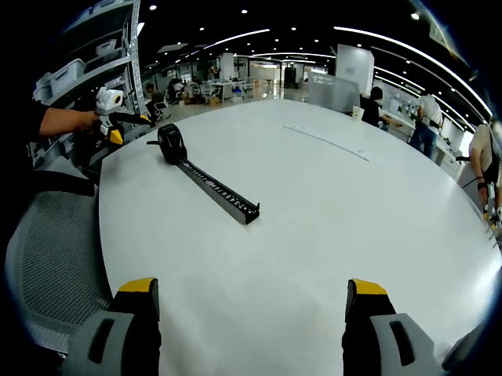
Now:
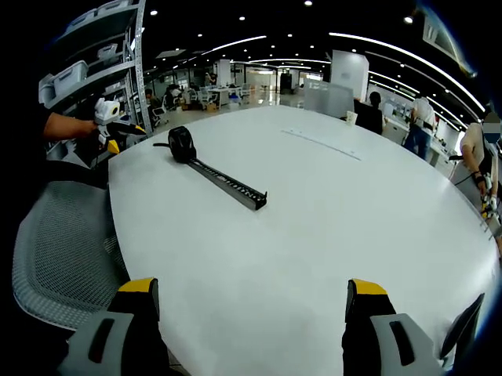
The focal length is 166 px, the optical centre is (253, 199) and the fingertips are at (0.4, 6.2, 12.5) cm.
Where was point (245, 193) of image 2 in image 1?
[234, 203]
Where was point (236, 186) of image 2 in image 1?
[225, 194]
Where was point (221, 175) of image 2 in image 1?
[210, 180]
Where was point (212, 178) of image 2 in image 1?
[201, 183]
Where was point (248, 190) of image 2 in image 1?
[238, 200]
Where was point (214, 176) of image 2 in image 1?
[203, 181]
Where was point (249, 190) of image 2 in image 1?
[239, 200]
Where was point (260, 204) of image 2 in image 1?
[251, 217]
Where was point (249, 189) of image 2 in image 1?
[239, 198]
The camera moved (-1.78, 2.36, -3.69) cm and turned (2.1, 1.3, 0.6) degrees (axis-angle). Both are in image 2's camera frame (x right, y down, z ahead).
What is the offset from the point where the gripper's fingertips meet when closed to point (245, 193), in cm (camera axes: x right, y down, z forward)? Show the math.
Same point in image 1: (234, 203)
Lens distortion: small
With the camera's turn undone = (234, 203) rotated by (-2.1, -1.3, -0.6) degrees = (230, 209)
Disparity in y = 209 - 193 = 16 px
Pixels from centre = 209 - 199 = 10 px
Depth = (focal length · move down - pixels from centre · move ahead) / disparity = (166 · 2.36 - 10 · (-3.69)) / 16 = (391.76 - (-36.9)) / 16 = 428.66 / 16 = 26.8 cm
Right of the camera = (x - centre x) · depth / focal length = (245 - 253) · 26.8 / 166 = -1.3 cm
Down from the camera = (y - centre y) · depth / focal length = (193 - 199) · 26.8 / 166 = -1.0 cm
From the fingertips = (right, down, depth) - fingertips = (-1.3, -1.0, 26.8) - (0.4, 6.2, 12.5) = (-1.7, -7.2, 14.3) cm
Between the fingers? no
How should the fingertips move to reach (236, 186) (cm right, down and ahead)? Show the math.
Same point in image 1: (225, 194)
Lens distortion: small
With the camera's turn undone = (225, 194) rotated by (-2.1, -1.3, -0.6) degrees = (221, 200)
Disparity in x = 221 - 236 = -15 px
Pixels from centre = 221 - 253 = -32 px
Depth = (focal length · move right - pixels from centre · move ahead) / disparity = (166 · (-1.78) - (-32) · (-3.69)) / (-15) = (-295.48 - 118.08) / (-15) = -413.56 / (-15) = 27.6 cm
Right of the camera = (x - centre x) · depth / focal length = (236 - 253) · 27.6 / 166 = -2.8 cm
Down from the camera = (y - centre y) · depth / focal length = (186 - 199) · 27.6 / 166 = -2.2 cm
From the fingertips = (right, down, depth) - fingertips = (-2.8, -2.2, 27.6) - (0.4, 6.2, 12.5) = (-3.2, -8.4, 15.1) cm
Between the fingers? no
